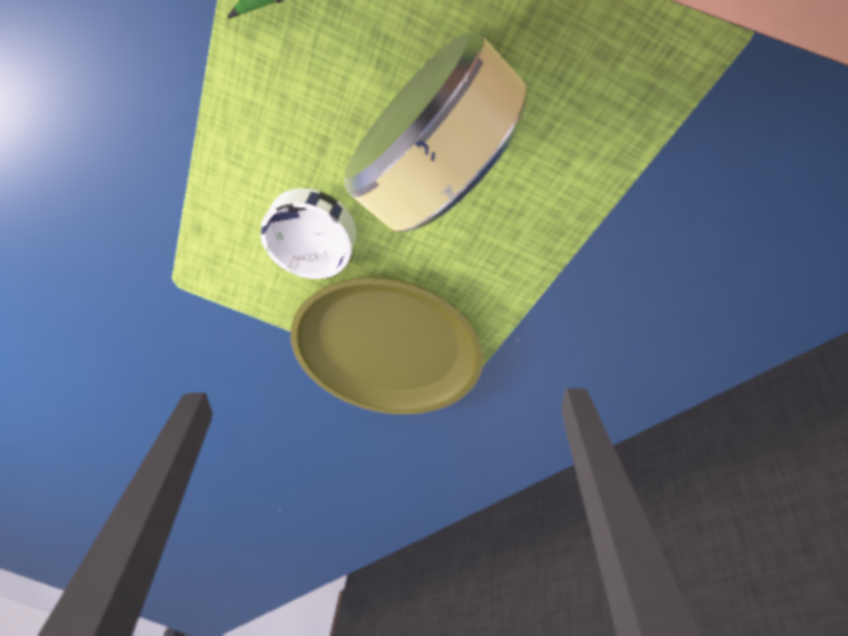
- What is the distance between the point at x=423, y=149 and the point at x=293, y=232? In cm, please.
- 15.6cm
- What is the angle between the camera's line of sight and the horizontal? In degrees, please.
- 46°
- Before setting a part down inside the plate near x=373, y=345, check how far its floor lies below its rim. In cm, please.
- 0.9cm
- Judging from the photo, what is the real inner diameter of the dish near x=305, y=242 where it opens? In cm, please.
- 4.9cm
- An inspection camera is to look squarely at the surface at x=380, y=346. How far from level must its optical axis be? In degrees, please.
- 90°
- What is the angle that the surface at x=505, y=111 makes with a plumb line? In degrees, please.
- 29°
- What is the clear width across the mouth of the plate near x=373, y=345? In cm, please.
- 12.5cm
